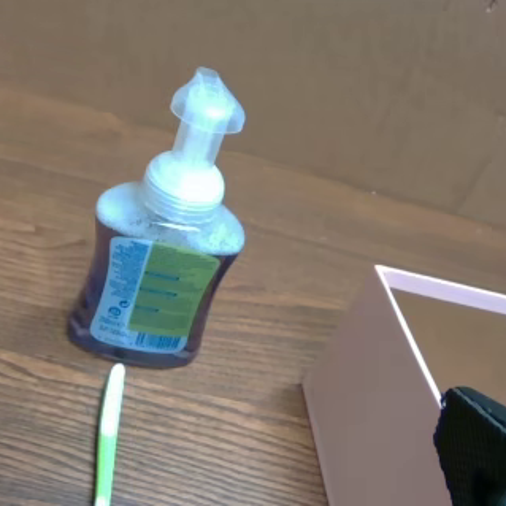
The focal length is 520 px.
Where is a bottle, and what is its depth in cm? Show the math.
Position in the image: (167, 229)
Edge pixels: (106, 192), (239, 248)
Apparent size = sqrt((239 - 106)**2 + (248 - 192)**2) = 144 px
True size ~ 7.5 cm
Depth = focal length * true size / apparent size = 520 * 7.5 / 144 = 27.1 cm
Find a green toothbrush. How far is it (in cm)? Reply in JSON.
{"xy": [115, 384], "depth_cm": 28.4}
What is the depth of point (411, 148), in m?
0.607
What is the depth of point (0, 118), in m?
0.518
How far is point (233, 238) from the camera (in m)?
0.276
